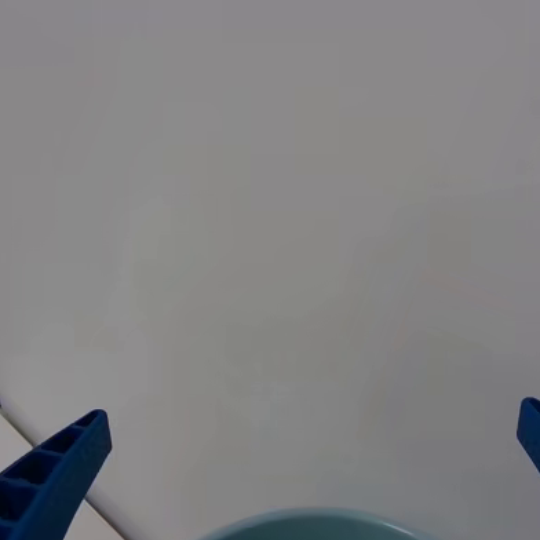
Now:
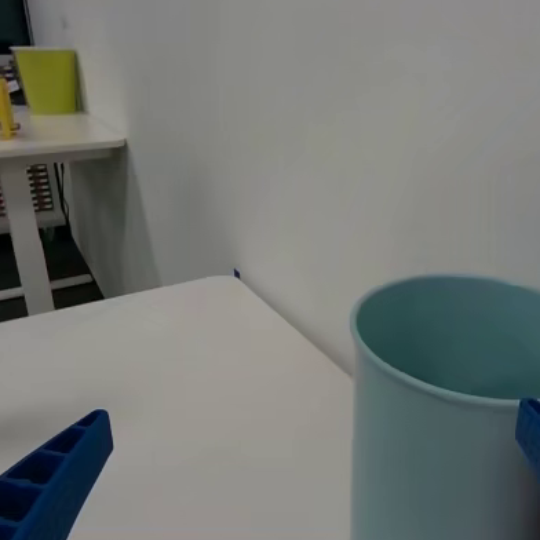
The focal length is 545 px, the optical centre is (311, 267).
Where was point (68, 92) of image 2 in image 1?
out of view
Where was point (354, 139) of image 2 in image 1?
[112, 246]
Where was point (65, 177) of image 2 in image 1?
out of view
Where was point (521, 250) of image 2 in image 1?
[376, 449]
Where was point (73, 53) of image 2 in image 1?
out of view
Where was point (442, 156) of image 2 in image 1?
[240, 289]
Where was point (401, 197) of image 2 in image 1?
[188, 340]
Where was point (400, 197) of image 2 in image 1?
[186, 339]
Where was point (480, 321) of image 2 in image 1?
out of view
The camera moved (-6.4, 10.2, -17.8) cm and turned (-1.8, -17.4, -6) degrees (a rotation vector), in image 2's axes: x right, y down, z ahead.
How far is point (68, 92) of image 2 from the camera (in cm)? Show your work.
Same point in image 1: out of view, so can't triangulate
Estimated depth: about 198.4 cm
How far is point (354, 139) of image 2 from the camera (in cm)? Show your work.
Same point in image 1: (112, 246)
Lens distortion: small
With the camera's turn undone = (112, 246) rotated by (1.8, 17.4, 6) degrees = (289, 219)
Parallax in y = 219 - 139 = 80 px
Pixels from centre = 219 - 267 = -48 px
Depth = (focal length * move down - pixels from centre * move ahead) / parallax = (545 * 10.2 - (-48) * (-17.8)) / 80 = (5559 - 854.4) / 80 = 4704.6 / 80 = 58.8 cm
